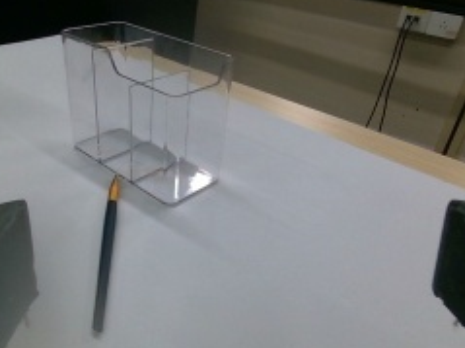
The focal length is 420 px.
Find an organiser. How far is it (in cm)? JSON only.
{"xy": [135, 107], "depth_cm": 28.7}
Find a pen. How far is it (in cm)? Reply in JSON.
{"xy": [109, 222], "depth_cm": 27.8}
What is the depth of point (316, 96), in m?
1.582
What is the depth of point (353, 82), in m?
1.475
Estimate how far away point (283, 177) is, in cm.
35.2
